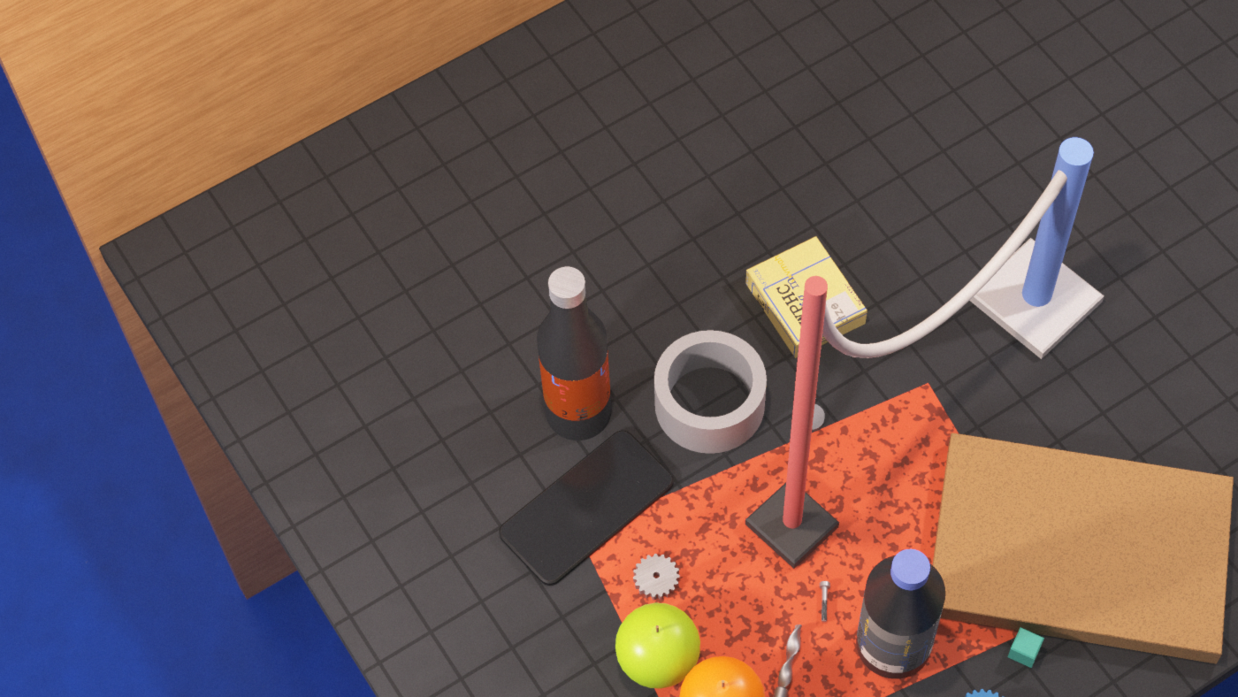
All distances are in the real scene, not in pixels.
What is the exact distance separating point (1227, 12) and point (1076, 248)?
32.6 centimetres

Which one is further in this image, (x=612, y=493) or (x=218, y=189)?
(x=218, y=189)

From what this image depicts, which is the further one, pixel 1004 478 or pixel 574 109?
pixel 574 109

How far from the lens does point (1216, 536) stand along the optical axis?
1.918m

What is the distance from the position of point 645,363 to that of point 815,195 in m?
0.244

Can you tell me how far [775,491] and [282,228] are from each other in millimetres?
545

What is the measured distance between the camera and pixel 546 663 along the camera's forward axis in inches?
74.90

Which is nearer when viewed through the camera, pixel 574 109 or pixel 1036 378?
pixel 1036 378

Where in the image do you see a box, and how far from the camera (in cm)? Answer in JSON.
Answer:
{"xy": [1084, 547], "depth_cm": 191.6}

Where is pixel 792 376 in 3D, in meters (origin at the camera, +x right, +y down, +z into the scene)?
(0.159, 0.026, 2.030)

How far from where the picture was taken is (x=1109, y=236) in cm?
209.3

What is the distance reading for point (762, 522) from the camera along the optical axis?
194.4cm

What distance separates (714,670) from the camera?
1828mm

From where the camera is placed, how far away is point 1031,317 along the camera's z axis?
80.16 inches

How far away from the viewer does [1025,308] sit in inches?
80.34

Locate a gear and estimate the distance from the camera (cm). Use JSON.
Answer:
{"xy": [653, 570], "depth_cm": 193.2}

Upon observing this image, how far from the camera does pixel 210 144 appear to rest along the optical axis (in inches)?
82.48

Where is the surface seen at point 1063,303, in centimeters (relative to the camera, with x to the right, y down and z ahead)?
(40.9, -4.1, 204.2)

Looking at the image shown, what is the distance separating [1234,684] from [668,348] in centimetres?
115.6
